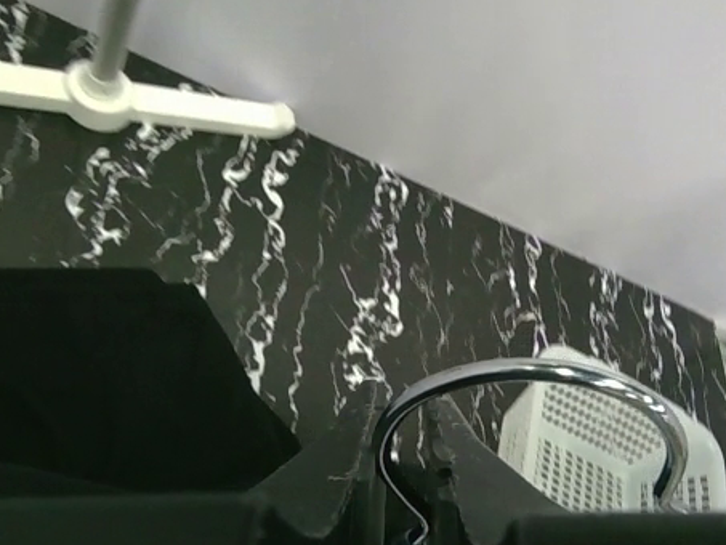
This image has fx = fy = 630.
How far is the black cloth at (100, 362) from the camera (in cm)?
49.9
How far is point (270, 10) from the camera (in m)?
0.578
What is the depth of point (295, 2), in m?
0.569
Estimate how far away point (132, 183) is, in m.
0.565
